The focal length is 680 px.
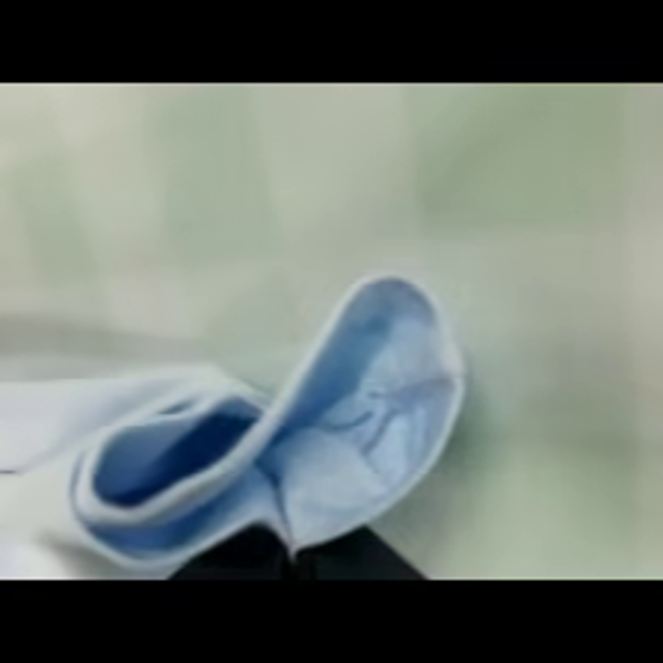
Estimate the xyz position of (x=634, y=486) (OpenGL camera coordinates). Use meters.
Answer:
(0.070, -0.024, -0.137)

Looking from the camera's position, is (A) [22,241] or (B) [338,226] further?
(A) [22,241]

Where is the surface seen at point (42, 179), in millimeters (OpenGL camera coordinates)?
(-82, 63, -227)

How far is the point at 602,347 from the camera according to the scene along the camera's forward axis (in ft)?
0.434

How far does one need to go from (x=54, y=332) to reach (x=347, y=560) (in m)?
0.158

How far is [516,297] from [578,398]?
0.079ft

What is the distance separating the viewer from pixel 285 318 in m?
0.180

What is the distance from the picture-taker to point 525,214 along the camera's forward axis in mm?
130

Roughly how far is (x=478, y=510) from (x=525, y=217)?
0.231 feet

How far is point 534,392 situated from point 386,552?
46 millimetres

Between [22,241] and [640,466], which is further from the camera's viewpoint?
[22,241]

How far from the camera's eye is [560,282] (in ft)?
0.432

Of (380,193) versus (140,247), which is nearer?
(380,193)

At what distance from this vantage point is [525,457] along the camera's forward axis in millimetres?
151

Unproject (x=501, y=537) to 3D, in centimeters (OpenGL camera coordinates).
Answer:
(5.0, -4.0, -16.0)

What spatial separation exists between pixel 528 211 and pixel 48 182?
161 mm

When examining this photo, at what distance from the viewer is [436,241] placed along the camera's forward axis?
14.5 cm

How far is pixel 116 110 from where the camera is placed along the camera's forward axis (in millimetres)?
196

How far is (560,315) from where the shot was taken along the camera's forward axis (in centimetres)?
13.5

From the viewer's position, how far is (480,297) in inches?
5.68

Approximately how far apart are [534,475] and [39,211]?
18.1cm
